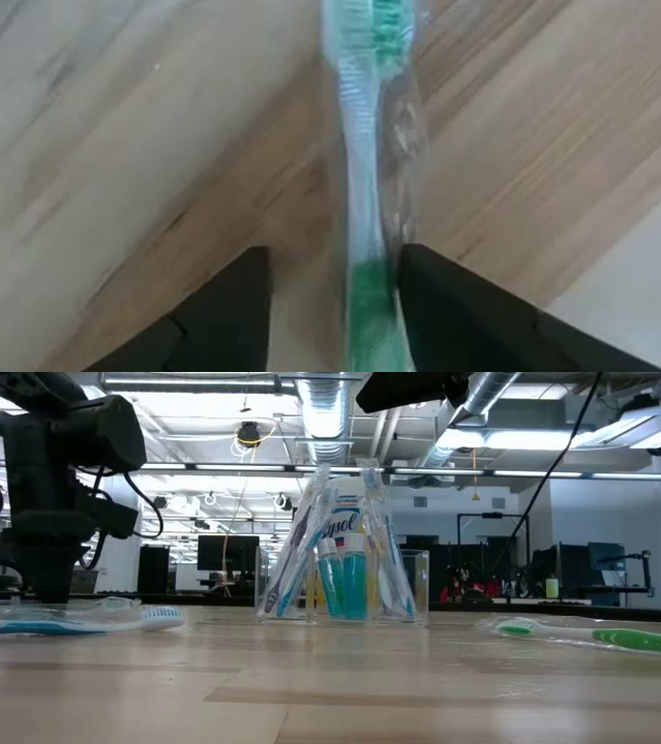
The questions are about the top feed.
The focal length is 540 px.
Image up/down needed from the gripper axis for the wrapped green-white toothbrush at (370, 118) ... up
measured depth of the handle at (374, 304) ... 0.11 meters
